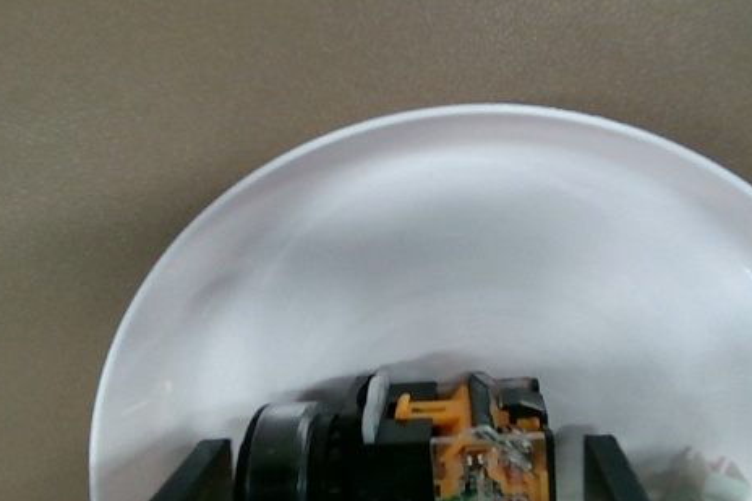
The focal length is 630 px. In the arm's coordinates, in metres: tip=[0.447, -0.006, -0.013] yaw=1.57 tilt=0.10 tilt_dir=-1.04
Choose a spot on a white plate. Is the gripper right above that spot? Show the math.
White plate: at (566, 248)
Where the gripper would land: (408, 451)
Gap right in the picture ~ 0.039 m
Gap up in the picture ~ 0.056 m
Picture right, in the arm's axes = (cos(yaw), sin(yaw)) = (cos(1.57), sin(1.57)) = (0.001, 1.000)
Picture up, in the arm's axes = (-sin(yaw), cos(yaw)) = (-1.000, 0.001)
Move = gap right * picture right + gap up * picture up = 0.039 * (0.001, 1.000) + 0.056 * (-1.000, 0.001) = (-0.056, 0.039) m
Target = tip + move = (0.447, -0.006) + (-0.056, 0.039) = (0.391, 0.033) m
Distance to move = sqrt((-0.056)**2 + 0.039**2) = 0.068 m
Lined up (within 0.02 m)? 0.068 >= 0.02, so no
